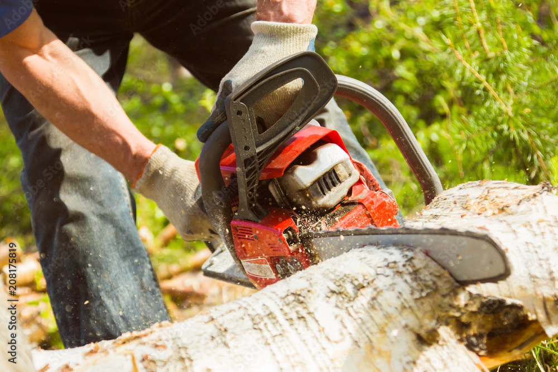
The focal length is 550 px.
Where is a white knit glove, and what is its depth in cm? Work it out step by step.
Pixel: (257, 61)
Edges: (205, 141), (299, 24)
Size in the image = √((299 - 205)² + (141 - 24)²) = 150 px
Real size ≈ 20.3 cm
Distance from the camera = focal length · real size / size in the image = 550 · 20.3 / 150 = 74.4 cm
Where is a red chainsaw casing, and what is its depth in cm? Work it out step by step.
Pixel: (281, 227)
Edges: (236, 250), (370, 173)
Size in the image = √((370 - 236)² + (250 - 173)²) = 155 px
Real size ≈ 20.4 cm
Distance from the camera = focal length · real size / size in the image = 550 · 20.4 / 155 = 72.4 cm
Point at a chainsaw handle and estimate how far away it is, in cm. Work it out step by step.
Pixel: (394, 130)
Edges: (340, 75), (441, 191)
Size in the image = √((441 - 340)² + (191 - 75)²) = 154 px
Real size ≈ 23.3 cm
Distance from the camera = focal length · real size / size in the image = 550 · 23.3 / 154 = 83.2 cm
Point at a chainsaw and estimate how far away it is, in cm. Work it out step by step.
Pixel: (314, 185)
Edges: (198, 134), (506, 261)
Size in the image = √((506 - 198)² + (261 - 134)²) = 333 px
Real size ≈ 43.4 cm
Distance from the camera = focal length · real size / size in the image = 550 · 43.4 / 333 = 71.7 cm
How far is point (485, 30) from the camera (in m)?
1.092
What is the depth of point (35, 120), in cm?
92.2
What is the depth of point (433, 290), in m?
0.553
